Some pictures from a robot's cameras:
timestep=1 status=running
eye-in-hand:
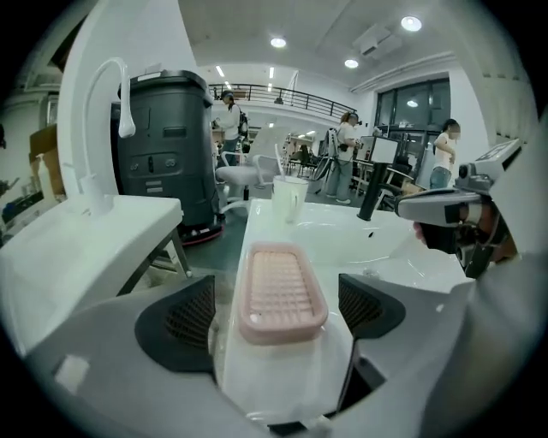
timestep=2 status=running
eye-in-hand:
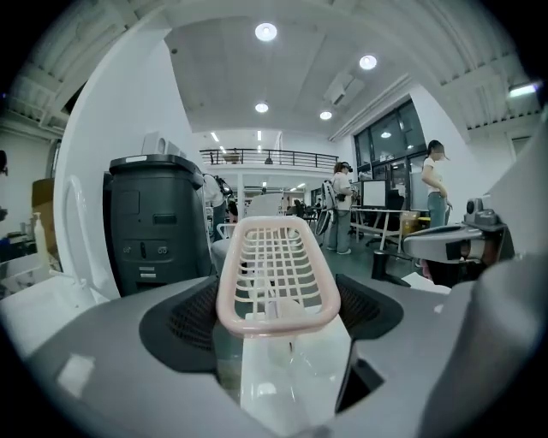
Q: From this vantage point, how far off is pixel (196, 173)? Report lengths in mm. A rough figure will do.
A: 690
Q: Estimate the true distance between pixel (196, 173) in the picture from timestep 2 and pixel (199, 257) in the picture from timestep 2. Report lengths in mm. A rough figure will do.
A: 504
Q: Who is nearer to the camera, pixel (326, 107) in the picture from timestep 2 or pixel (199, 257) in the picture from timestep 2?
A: pixel (199, 257) in the picture from timestep 2
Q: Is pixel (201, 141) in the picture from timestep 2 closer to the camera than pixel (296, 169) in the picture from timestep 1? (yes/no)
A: No
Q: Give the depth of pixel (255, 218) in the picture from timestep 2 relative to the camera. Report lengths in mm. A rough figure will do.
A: 147
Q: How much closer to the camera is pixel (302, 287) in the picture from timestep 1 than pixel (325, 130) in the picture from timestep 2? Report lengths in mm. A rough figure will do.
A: 5493
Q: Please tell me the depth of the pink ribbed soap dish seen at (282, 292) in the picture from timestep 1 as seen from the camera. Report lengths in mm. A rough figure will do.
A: 133
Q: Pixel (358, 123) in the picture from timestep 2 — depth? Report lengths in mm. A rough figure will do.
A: 4194
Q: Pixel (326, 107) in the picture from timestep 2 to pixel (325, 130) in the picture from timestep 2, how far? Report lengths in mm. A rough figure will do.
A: 1425
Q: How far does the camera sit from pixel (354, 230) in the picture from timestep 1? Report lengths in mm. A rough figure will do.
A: 311
